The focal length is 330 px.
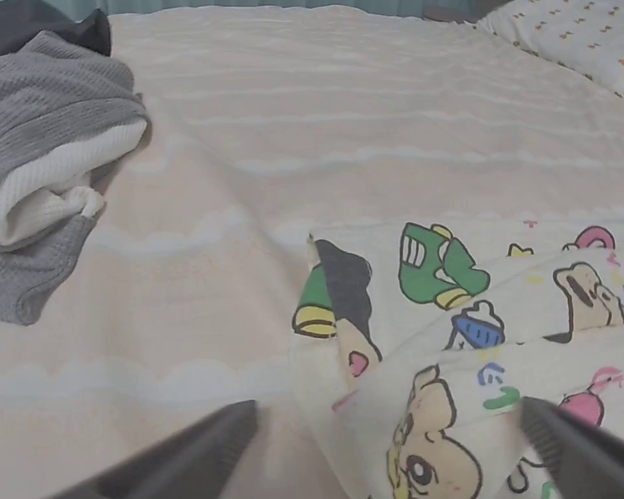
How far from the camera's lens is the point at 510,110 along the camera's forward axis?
1.098ft

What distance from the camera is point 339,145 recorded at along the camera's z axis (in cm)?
24.0

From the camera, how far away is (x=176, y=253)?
16.2 centimetres

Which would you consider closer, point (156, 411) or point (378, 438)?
point (378, 438)

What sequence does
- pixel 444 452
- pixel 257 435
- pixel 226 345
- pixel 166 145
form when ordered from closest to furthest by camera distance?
pixel 444 452 < pixel 257 435 < pixel 226 345 < pixel 166 145

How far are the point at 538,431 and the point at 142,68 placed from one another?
1.698ft

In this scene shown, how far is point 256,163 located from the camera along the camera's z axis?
22.0 centimetres

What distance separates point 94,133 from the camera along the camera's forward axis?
198mm

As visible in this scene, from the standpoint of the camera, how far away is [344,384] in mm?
99

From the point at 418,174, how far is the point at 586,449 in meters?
0.19

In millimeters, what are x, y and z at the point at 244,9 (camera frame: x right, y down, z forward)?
(-219, -669, 828)

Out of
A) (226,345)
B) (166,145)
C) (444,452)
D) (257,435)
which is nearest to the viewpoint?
(444,452)

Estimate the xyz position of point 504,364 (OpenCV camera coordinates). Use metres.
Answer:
(0.064, 0.040, 0.098)

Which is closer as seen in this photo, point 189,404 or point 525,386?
point 525,386

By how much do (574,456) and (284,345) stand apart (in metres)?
0.10

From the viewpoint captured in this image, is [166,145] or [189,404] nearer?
[189,404]

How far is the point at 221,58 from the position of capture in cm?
42.3

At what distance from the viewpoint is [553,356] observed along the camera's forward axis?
3.85 inches

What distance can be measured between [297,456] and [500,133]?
31.2cm

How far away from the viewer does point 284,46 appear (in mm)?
477

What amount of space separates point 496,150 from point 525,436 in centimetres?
23.7

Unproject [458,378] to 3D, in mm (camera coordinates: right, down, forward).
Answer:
(45, 42, 95)

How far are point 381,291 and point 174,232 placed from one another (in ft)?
0.37
